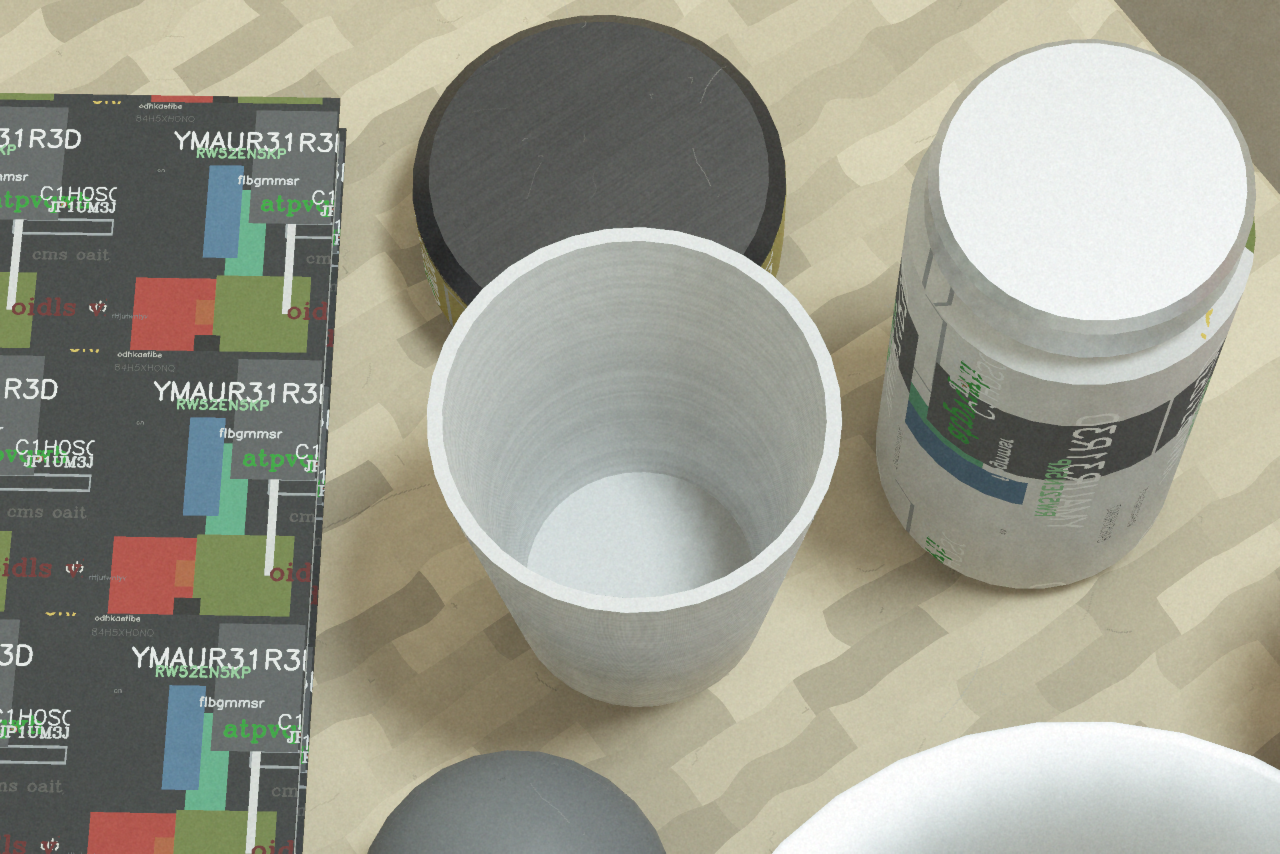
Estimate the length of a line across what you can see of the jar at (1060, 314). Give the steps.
Physical span ~ 6.8 cm
Edge pixels: (902, 255), (1213, 371)
Apparent span = sqrt((1213 - 902)**2 + (371 - 255)**2) = 332 px
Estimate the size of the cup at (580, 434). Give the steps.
Physical span ~ 8.1 cm
Edge pixels: (436, 364), (801, 542)
Apparent span = sqrt((801 - 436)**2 + (542 - 364)**2) = 406 px
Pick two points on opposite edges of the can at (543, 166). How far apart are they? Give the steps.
Physical span ~ 8.4 cm
Edge pixels: (413, 187), (777, 131)
Apparent span = sqrt((777 - 413)**2 + (187 - 131)**2) = 368 px
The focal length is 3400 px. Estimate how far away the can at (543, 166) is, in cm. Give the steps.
Distance = focal length * physical span / apparent span = 3400 * 8.4 / 368 = 77.6 cm
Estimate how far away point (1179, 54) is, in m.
1.253
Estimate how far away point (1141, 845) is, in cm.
73.3
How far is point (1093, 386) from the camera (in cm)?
64.9
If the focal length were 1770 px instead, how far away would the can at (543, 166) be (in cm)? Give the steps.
Distance = focal length * physical span / apparent span = 1770 * 8.4 / 368 = 40.4 cm
